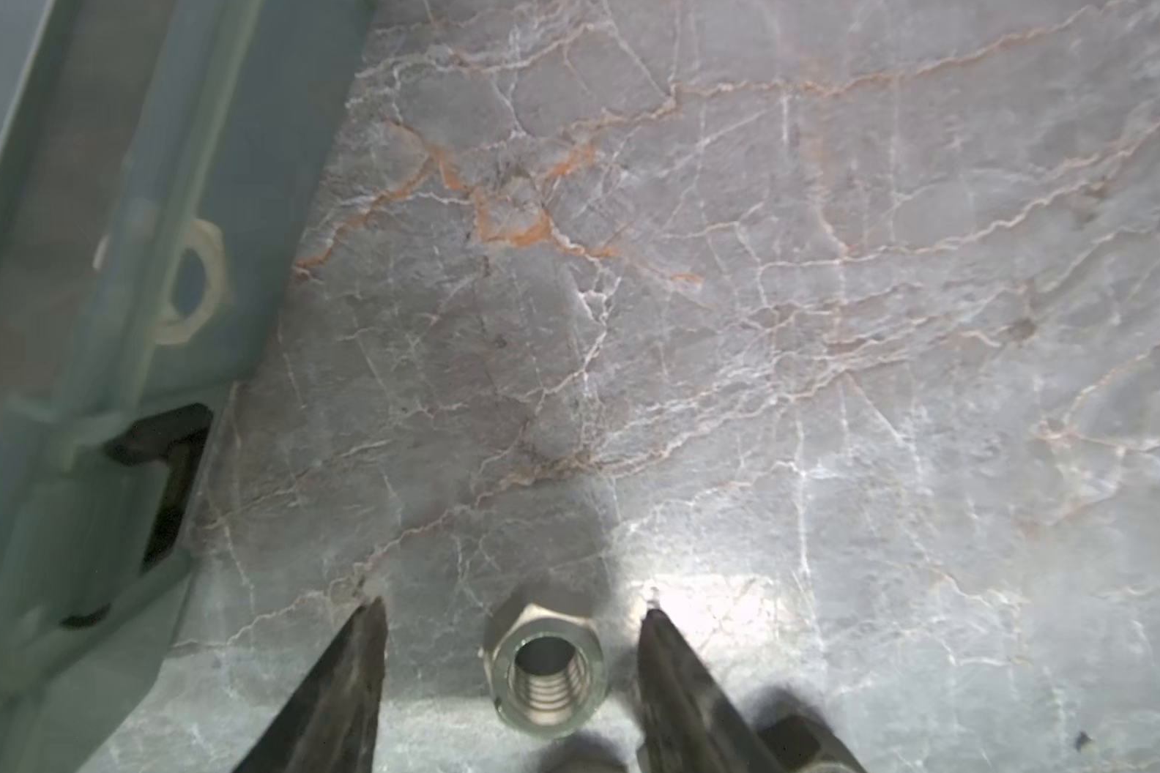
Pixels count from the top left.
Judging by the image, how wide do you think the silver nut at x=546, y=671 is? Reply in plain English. 2.5 centimetres, roughly.
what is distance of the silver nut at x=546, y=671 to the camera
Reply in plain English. Its depth is about 11.0 centimetres.
